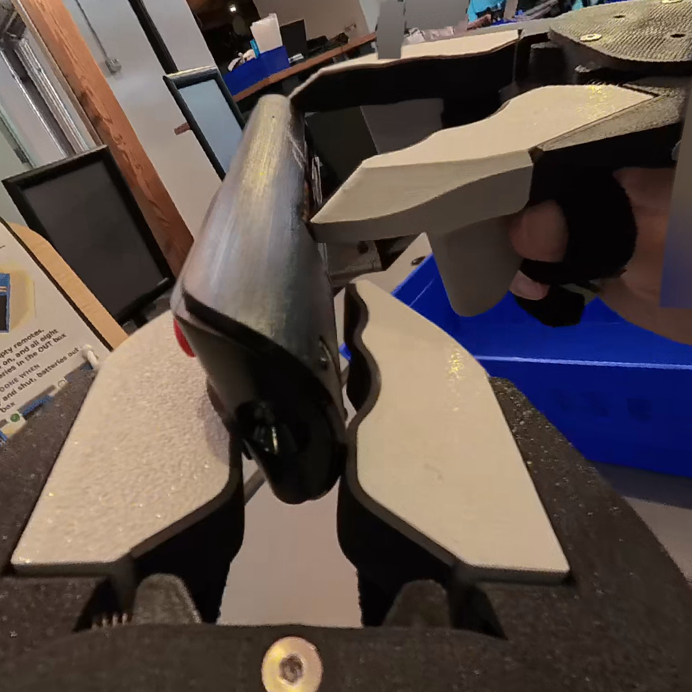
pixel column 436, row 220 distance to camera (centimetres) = 12.9
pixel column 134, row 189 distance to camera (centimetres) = 286.4
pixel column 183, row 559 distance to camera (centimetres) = 6.8
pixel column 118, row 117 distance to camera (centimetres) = 272.4
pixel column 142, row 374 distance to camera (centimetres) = 9.0
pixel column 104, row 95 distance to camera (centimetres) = 265.4
